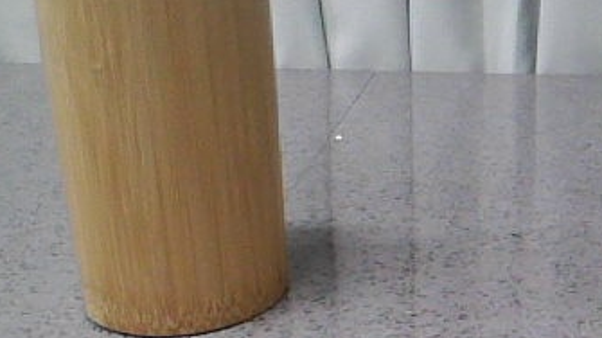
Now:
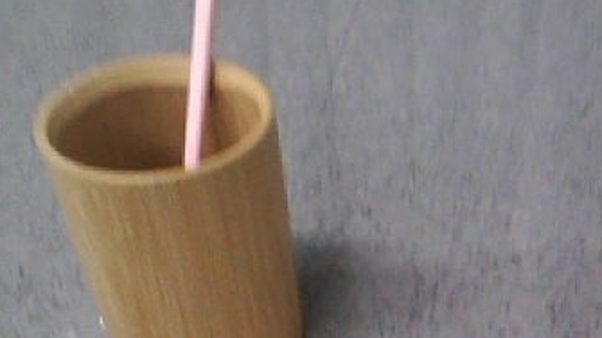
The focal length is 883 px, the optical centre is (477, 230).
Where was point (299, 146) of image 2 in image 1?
[294, 172]
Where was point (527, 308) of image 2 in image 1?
[530, 266]
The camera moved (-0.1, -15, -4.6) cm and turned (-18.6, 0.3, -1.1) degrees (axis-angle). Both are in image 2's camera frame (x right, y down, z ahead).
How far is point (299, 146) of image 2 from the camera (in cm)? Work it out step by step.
Same point in image 1: (294, 172)
Lens distortion: small
Corrected for the turn = (294, 172) rotated by (18.6, -0.3, 1.1) degrees = (278, -137)
Parallax in y = -137 - 146 = -283 px
Pixels from centre = -137 - 230 = -367 px
Depth = (focal length * move down - pixels from centre * move ahead) / parallax = (883 * (-15) - (-367) * (-4.6)) / (-283) = (-13245 - 1688.2) / (-283) = -14933.2 / (-283) = 52.8 cm
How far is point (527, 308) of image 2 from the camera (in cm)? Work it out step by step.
Same point in image 1: (530, 266)
Lens distortion: small
Corrected for the turn = (530, 266) rotated by (18.6, -0.3, 1.1) degrees = (529, -27)
Parallax in y = -27 - 308 = -335 px
Pixels from centre = -27 - 230 = -257 px
Depth = (focal length * move down - pixels from centre * move ahead) / parallax = (883 * (-15) - (-257) * (-4.6)) / (-335) = (-13245 - 1182.2) / (-335) = -14427.2 / (-335) = 43.1 cm
